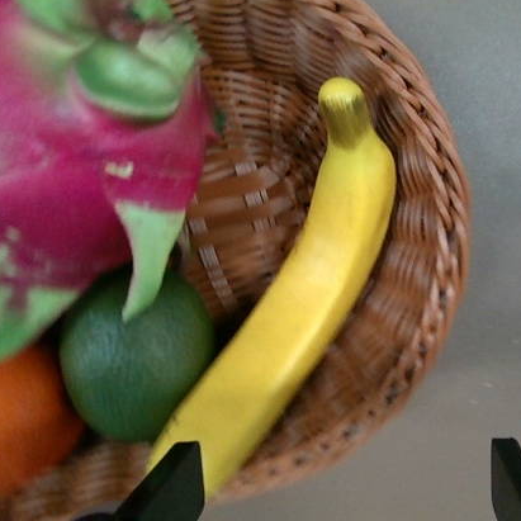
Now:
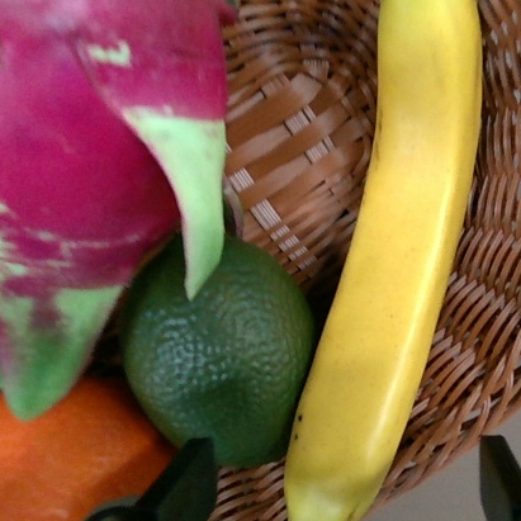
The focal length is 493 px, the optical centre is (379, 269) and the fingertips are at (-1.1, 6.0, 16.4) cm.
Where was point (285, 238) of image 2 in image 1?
[218, 279]
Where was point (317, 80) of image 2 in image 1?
[277, 175]
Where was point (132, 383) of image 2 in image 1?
[62, 362]
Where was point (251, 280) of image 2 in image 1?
[174, 314]
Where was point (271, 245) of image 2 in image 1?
[206, 279]
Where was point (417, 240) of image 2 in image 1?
[302, 320]
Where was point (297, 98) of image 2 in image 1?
[259, 182]
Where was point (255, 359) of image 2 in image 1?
[157, 371]
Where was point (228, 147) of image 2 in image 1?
[196, 201]
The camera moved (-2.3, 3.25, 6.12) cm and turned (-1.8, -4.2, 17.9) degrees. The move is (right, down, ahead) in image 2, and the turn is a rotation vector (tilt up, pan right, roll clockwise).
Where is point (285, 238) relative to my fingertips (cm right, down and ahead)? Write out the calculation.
In image 1: (218, 279)
Lens distortion: small
Corrected for the turn = (218, 279) rotated by (1.8, 4.2, -17.9) degrees = (265, 306)
Disparity in y = 306 - 238 = 68 px
Pixels from centre = 306 - 269 = 37 px
Depth = (focal length · move down - pixels from centre · move ahead) / disparity = (493 · 3.25 - 37 · 6.12) / 68 = (1602.25 - 226.44) / 68 = 1375.81 / 68 = 20.2 cm
Right of the camera = (x - centre x) · depth / focal length = (285 - 379) · 20.2 / 493 = -3.9 cm
Down from the camera = (y - centre y) · depth / focal length = (238 - 269) · 20.2 / 493 = -1.3 cm
Offset = (right, down, depth) - fingertips = (-3.9, -1.3, 20.2) - (-1.1, 6.0, 16.4) = (-2.8, -7.3, 3.8) cm
Between the fingers? no
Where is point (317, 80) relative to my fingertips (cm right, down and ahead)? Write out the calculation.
In image 1: (277, 175)
Lens distortion: small
Corrected for the turn = (277, 175) rotated by (1.8, 4.2, -17.9) degrees = (287, 191)
Disparity in y = 191 - 80 = 111 px
Pixels from centre = 191 - 269 = -78 px
Depth = (focal length · move down - pixels from centre · move ahead) / disparity = (493 · 3.25 - (-78) · 6.12) / 111 = (1602.25 - (-477.36)) / 111 = 2079.61 / 111 = 18.7 cm
Right of the camera = (x - centre x) · depth / focal length = (317 - 379) · 18.7 / 493 = -2.4 cm
Down from the camera = (y - centre y) · depth / focal length = (80 - 269) · 18.7 / 493 = -7.2 cm
Offset = (right, down, depth) - fingertips = (-2.4, -7.2, 18.7) - (-1.1, 6.0, 16.4) = (-1.3, -13.2, 2.3) cm
Between the fingers? no
